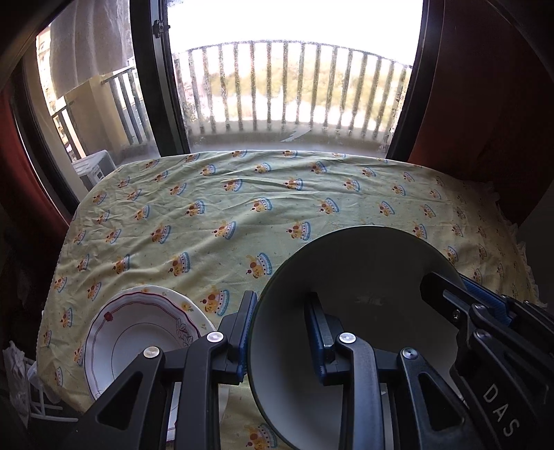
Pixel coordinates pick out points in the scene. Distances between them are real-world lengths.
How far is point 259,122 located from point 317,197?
0.39 meters

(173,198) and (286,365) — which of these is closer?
(286,365)

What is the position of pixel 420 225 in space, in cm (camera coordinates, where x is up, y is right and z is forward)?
(3.2, 27.3, 34.7)

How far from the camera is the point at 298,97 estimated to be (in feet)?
1.73

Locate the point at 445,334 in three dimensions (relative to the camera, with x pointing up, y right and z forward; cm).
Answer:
(-5.5, 9.8, 8.8)

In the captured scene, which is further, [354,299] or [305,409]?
[354,299]

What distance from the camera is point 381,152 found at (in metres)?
0.65

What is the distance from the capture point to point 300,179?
40.8 centimetres

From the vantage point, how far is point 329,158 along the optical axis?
447 mm

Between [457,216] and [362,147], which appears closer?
[457,216]

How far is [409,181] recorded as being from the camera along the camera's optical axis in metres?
0.43

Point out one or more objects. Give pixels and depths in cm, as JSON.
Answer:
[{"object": "white plate", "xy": [139, 332], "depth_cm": 20.1}, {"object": "grey bowl", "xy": [349, 312], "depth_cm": 11.8}, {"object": "yellow tablecloth", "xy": [277, 215], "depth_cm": 34.7}]

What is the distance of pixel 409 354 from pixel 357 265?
0.06 metres

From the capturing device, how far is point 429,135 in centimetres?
42.2

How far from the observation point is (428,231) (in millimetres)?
339

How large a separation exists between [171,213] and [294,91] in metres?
0.49

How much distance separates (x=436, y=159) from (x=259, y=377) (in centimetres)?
66.9

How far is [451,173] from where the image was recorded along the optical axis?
1.505 ft
